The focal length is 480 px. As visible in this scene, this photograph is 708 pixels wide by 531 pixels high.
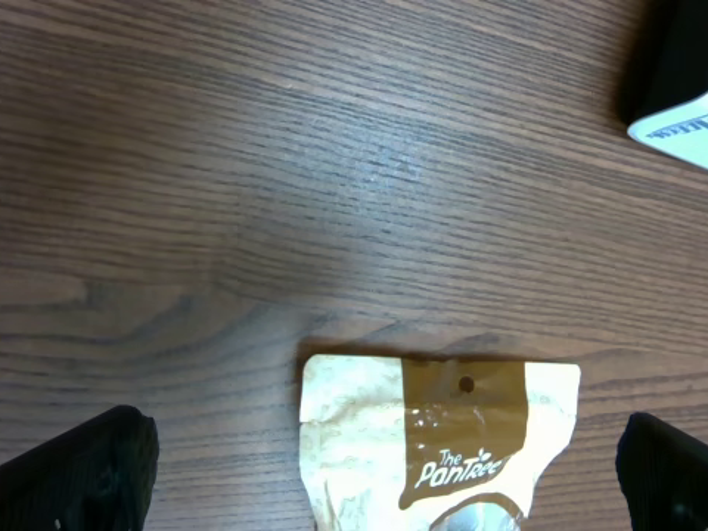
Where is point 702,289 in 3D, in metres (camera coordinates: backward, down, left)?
(-0.260, 0.014, -0.198)

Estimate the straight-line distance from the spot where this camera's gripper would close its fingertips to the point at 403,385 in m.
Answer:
0.116

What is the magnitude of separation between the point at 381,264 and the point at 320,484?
3.78 inches

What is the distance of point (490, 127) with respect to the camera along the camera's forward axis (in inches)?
8.39

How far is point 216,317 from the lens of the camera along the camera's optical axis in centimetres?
20.8

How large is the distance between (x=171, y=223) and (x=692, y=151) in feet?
0.778

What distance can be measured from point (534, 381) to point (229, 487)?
0.513 feet

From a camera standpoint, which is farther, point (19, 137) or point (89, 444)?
point (19, 137)

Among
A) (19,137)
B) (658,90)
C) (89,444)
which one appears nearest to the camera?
(89,444)

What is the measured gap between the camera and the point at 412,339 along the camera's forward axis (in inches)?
9.02

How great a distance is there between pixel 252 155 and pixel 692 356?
269 mm

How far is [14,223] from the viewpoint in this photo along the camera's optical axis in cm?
18.5

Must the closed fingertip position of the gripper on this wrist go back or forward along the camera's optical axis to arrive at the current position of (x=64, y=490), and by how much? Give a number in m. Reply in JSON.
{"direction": "back", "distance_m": 0.021}

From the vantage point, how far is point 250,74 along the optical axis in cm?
18.9

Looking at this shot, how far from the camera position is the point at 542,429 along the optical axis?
0.769 ft

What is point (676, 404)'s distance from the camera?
0.276 metres

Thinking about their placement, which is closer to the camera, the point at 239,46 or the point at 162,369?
the point at 239,46

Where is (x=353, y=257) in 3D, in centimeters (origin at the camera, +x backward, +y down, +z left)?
(-21.4, -0.4, 0.0)

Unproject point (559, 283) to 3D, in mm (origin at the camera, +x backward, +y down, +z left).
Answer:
(-239, 9, -105)

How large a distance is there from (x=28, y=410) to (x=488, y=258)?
20.9 cm

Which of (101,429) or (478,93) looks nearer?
(101,429)

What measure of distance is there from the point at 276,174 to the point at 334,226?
3.2 cm

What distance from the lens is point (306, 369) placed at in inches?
7.88

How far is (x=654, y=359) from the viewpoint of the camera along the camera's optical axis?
26.4cm

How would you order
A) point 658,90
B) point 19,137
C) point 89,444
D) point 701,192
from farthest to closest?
point 701,192 → point 658,90 → point 19,137 → point 89,444

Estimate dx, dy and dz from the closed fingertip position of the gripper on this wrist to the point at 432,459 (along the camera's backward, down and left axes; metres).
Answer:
(-0.107, 0.049, -0.029)

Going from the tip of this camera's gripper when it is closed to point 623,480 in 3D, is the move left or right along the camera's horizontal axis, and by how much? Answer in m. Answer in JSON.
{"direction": "right", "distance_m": 0.049}
